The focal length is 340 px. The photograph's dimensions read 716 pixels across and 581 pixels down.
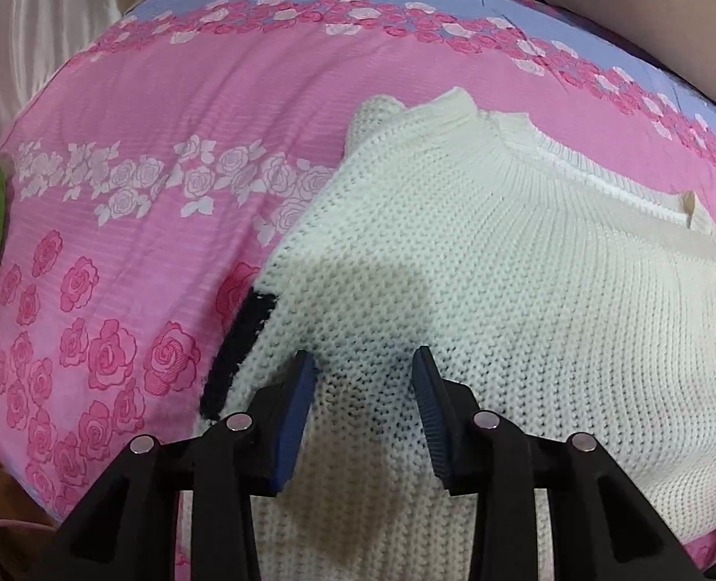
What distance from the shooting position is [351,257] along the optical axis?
0.129 metres

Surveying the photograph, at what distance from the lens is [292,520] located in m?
0.094

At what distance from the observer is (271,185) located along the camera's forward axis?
0.596 feet

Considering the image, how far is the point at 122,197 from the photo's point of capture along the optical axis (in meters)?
0.180

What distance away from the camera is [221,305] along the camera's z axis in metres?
0.154

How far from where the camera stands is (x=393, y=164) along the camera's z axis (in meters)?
0.145

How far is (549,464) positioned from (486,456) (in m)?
0.018

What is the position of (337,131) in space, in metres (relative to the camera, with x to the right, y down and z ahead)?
(-0.013, -0.101, 0.200)

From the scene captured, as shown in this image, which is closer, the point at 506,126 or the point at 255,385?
the point at 255,385

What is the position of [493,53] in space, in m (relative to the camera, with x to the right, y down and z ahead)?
(0.137, -0.238, 0.260)

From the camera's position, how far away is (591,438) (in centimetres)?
6.4

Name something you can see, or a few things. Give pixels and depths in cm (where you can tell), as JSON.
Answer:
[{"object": "pink rose bedsheet", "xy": [143, 134], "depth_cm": 20.4}, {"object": "black band", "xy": [242, 347]}, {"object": "cream knit sweater", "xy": [527, 271], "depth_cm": 13.8}]

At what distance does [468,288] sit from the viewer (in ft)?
0.437

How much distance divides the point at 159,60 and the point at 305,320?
1.141 feet

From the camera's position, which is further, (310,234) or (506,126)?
(506,126)

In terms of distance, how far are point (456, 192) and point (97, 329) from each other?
203mm

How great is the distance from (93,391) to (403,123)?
0.701 ft

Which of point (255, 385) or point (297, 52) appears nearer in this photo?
point (255, 385)
